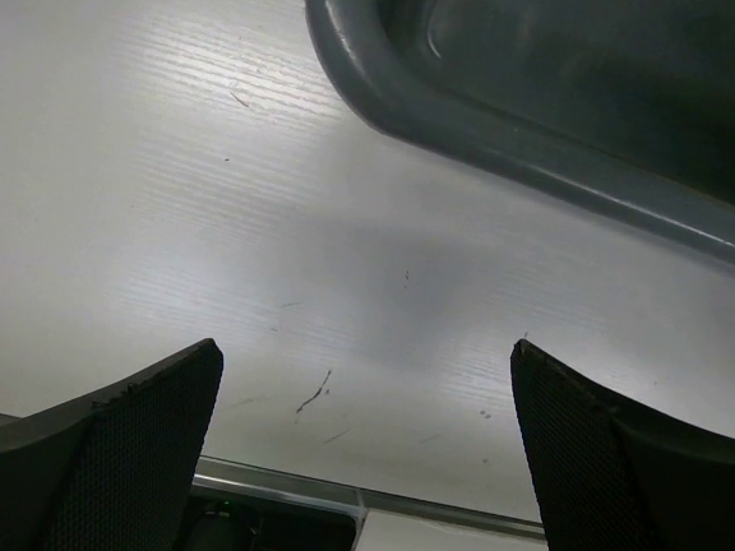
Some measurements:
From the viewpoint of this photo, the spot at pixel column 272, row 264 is 32.2 cm away.
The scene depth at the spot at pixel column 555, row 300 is 33.4 cm.
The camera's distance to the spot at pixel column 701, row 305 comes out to 33.8 cm.
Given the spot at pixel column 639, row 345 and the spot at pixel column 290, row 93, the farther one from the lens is the spot at pixel column 639, row 345.
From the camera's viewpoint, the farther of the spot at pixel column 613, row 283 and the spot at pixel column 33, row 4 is the spot at pixel column 613, row 283.
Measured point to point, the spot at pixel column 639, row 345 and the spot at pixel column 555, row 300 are 7.4 cm apart.
